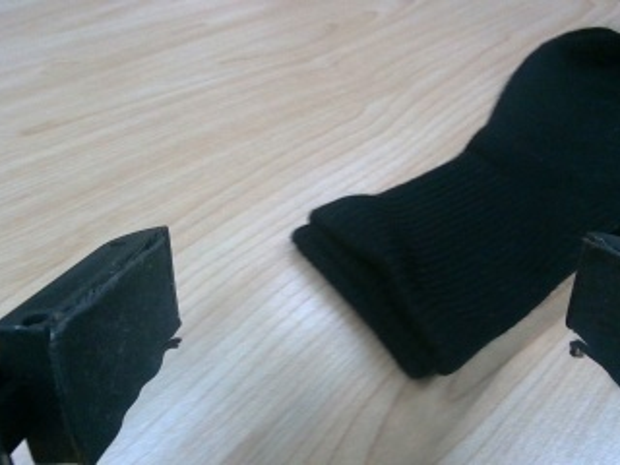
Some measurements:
depth order the spot at pixel (498, 386) vs the spot at pixel (502, 95) - farther ... spot at pixel (502, 95)
measured depth of the spot at pixel (223, 357) (centimeters) ... 13.9
far object the spot at pixel (549, 47) vs the spot at pixel (388, 353) ... spot at pixel (549, 47)
